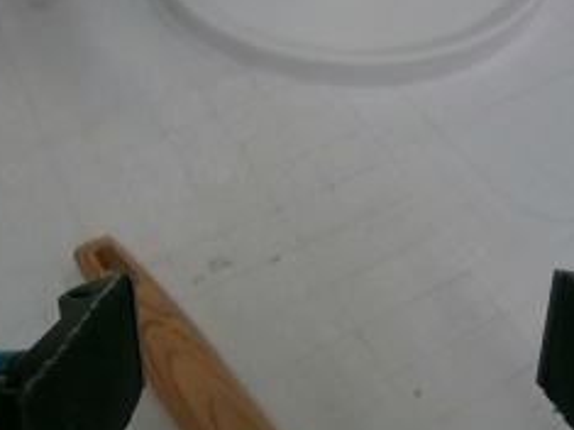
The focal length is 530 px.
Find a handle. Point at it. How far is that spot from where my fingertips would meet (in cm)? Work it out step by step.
Where the fingertips would meet: at (327, 311), depth ≈ 11.2 cm
Handle: at (213, 401), depth ≈ 15.0 cm
Forward = object depth - fingertip depth = 15.0 - 11.2 = 3.8 cm
Right of the fingertips ≈ -2.9 cm
Down from the fingertips ≈ 2.8 cm
Distance = √(forward² + right² + down²) = √(3.8² + (-2.9)² + 2.8²) = 5.5 cm
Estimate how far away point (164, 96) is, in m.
0.239
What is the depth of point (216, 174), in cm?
21.7
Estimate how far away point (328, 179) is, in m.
0.215
